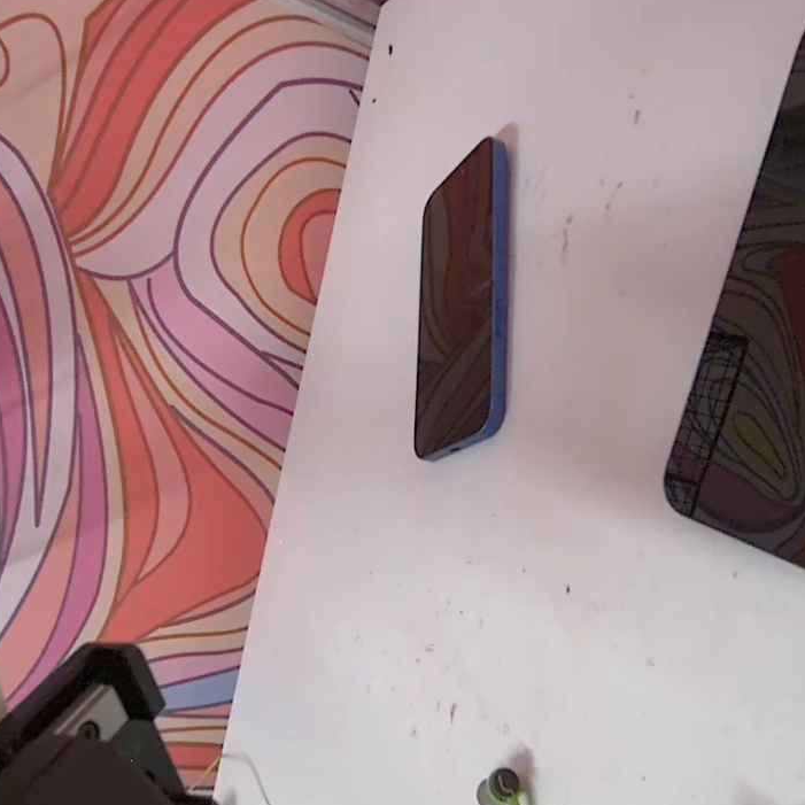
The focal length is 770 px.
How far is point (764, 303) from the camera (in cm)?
23.5
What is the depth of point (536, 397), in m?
0.341
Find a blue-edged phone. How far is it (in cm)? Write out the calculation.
Position in the image: (469, 207)
Opposite edges: (458, 448), (470, 153)
Size in the image = sqrt((470 - 458)^2 + (448 - 153)^2) = 295 px
True size ≈ 15.2 cm
Distance = focal length * true size / size in the image = 770 * 15.2 / 295 = 39.7 cm
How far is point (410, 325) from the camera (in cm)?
46.5
